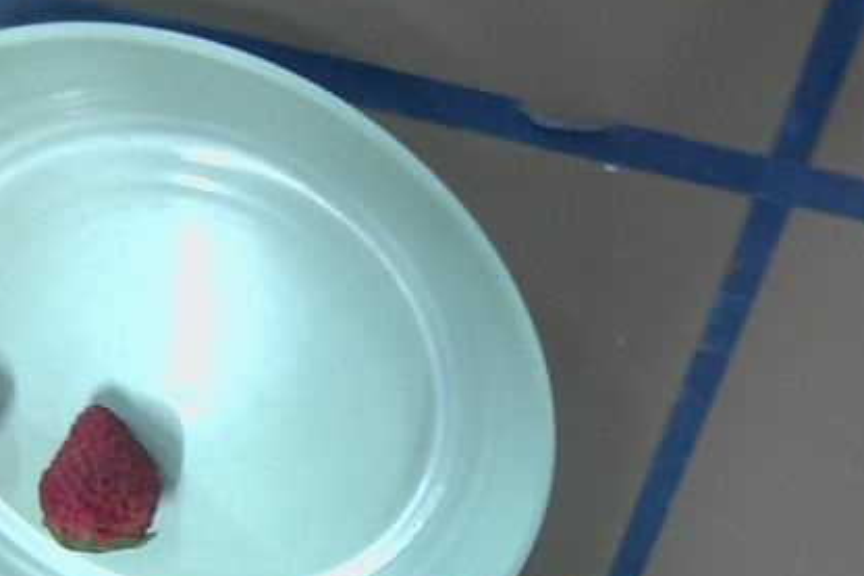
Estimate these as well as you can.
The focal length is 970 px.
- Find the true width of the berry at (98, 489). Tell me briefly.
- To fit around the berry at (98, 489), the fingers should spread 1.1 inches.
